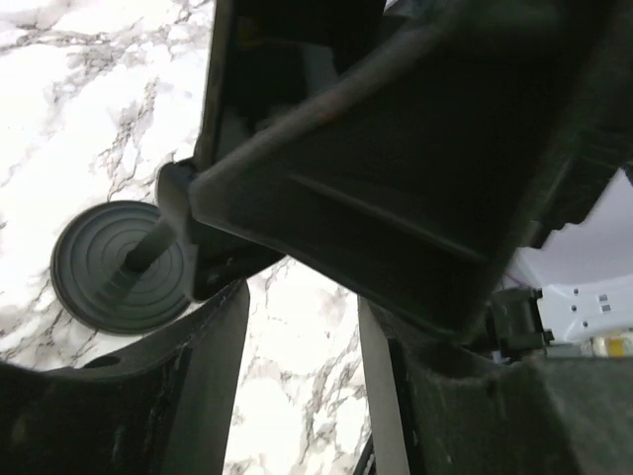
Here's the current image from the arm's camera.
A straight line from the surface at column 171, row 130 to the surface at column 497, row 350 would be 18 inches long.
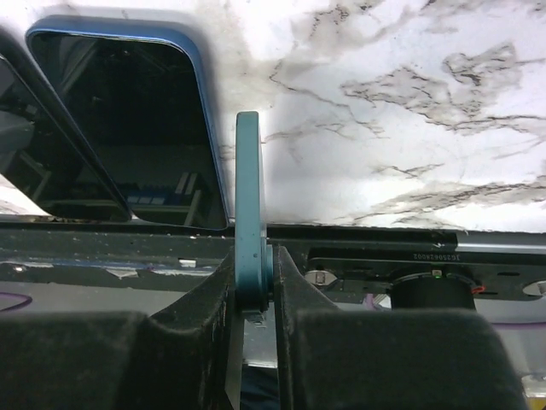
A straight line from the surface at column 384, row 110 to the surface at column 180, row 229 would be 7 inches long.
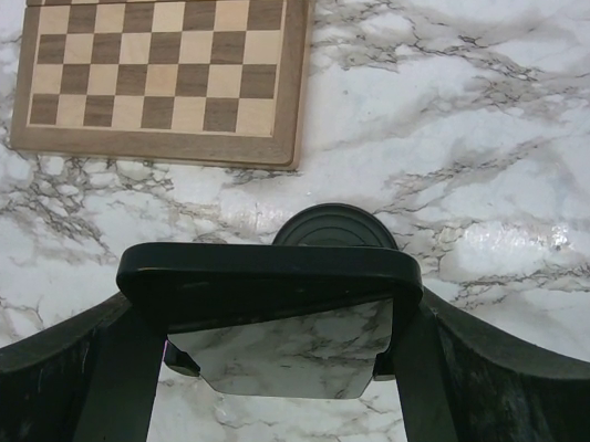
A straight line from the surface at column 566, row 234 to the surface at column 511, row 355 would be 12 inches long.
